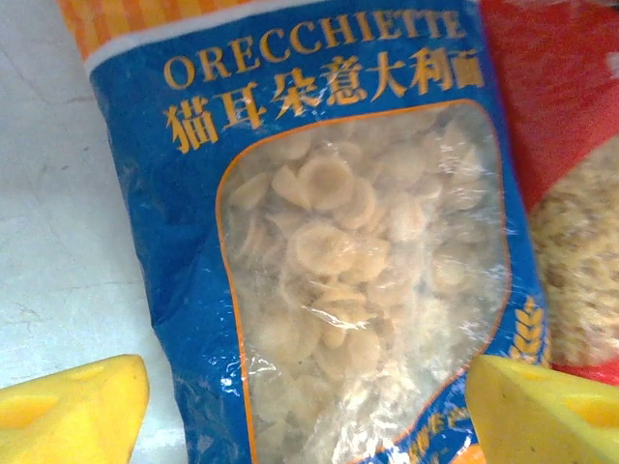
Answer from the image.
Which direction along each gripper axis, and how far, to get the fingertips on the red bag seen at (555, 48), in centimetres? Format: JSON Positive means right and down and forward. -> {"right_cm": 11.4, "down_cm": -7.3, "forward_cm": 12.2}
